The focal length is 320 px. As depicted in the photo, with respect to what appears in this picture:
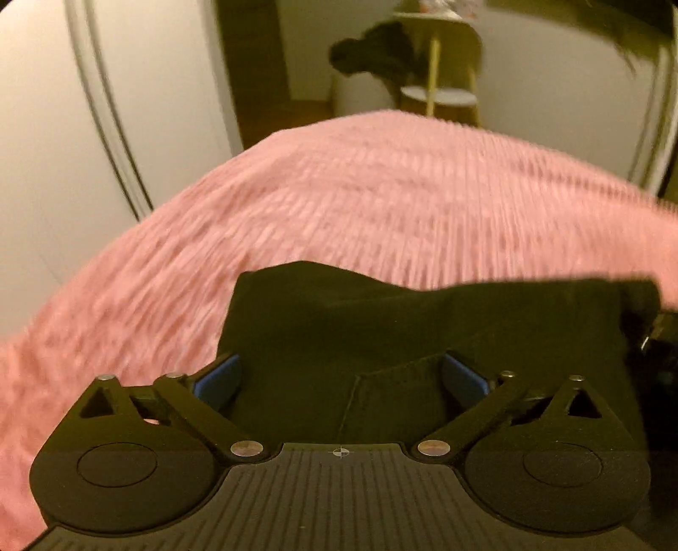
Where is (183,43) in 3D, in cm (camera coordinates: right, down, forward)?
(-55.6, -85.9, 79.4)

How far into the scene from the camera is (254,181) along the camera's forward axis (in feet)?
1.147

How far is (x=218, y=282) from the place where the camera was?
0.243 metres

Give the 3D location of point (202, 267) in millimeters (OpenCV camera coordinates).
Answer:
(-117, -16, 256)

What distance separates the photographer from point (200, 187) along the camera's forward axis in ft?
1.219

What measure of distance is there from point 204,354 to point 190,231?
0.152 metres

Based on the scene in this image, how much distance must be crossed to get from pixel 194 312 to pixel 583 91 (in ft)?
6.179

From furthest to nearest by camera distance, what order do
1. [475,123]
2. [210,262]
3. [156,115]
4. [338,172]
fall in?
[475,123] > [156,115] > [338,172] > [210,262]

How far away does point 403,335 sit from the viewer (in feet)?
0.476

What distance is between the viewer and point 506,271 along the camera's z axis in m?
0.226

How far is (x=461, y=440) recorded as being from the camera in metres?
0.065

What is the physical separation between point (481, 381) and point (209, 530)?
3.78 inches

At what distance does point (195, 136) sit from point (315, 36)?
1.359 m

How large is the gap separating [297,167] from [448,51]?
1.583 meters

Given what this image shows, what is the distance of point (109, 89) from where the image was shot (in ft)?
2.204

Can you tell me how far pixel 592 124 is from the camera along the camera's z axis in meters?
1.138

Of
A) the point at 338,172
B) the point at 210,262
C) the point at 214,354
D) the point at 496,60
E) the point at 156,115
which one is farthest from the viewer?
the point at 496,60

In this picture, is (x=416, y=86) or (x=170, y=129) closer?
(x=170, y=129)

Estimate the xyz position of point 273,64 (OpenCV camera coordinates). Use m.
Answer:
(-0.511, -1.675, 1.976)

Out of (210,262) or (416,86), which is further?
(416,86)

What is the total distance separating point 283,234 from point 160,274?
0.119 metres

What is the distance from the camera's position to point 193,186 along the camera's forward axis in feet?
1.240

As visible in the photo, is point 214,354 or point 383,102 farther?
point 383,102
